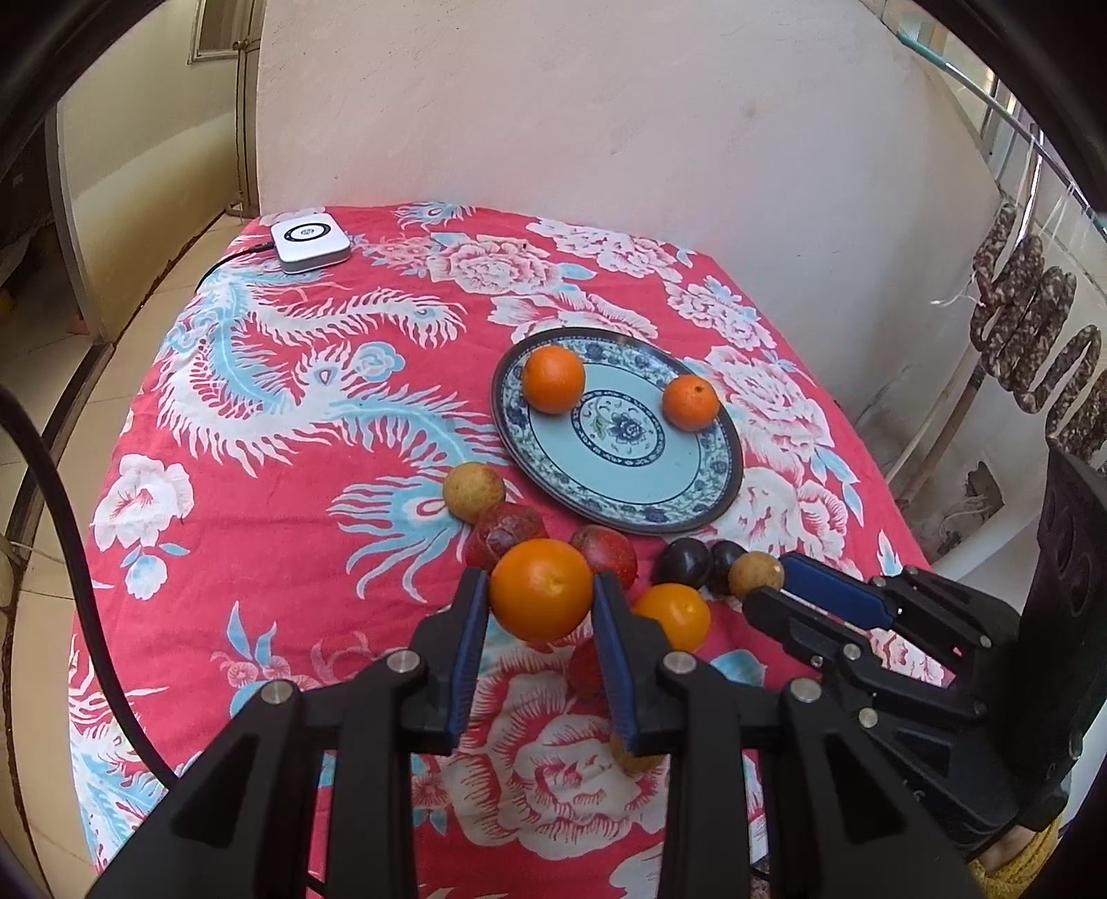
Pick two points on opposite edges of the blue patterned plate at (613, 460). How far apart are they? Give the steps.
Actual span: about 14.8 cm
Edge pixels: (501, 360), (733, 501)
Span in the image = sqrt((733 - 501)^2 + (501 - 360)^2) = 271 px
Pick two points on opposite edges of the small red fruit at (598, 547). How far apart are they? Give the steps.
Actual span: about 2.9 cm
Edge pixels: (574, 533), (636, 570)
Span in the image = sqrt((636 - 574)^2 + (570 - 533)^2) = 72 px
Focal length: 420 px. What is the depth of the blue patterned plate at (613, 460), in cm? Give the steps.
Depth = focal length * actual span / span in the image = 420 * 14.8 / 271 = 22.9 cm
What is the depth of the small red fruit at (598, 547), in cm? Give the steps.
Depth = focal length * actual span / span in the image = 420 * 2.9 / 72 = 16.9 cm
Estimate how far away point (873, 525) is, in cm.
25.0
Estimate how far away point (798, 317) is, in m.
0.601
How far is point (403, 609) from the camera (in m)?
0.154
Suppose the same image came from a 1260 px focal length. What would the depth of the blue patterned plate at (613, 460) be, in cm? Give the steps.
Depth = focal length * actual span / span in the image = 1260 * 14.8 / 271 = 68.8 cm
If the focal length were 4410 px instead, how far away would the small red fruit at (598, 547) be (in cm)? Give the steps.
Depth = focal length * actual span / span in the image = 4410 * 2.9 / 72 = 177.6 cm
